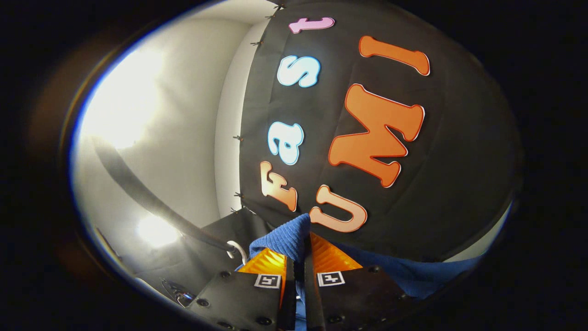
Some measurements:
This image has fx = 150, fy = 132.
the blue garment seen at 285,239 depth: 4.4 in
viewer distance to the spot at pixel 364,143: 19.7 in
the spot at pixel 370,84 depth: 15.8 in
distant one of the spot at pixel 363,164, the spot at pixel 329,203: the spot at pixel 329,203
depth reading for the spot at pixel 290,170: 30.4 in
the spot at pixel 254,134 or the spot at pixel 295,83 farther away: the spot at pixel 254,134
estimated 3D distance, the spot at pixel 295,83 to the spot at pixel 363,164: 20.3 in
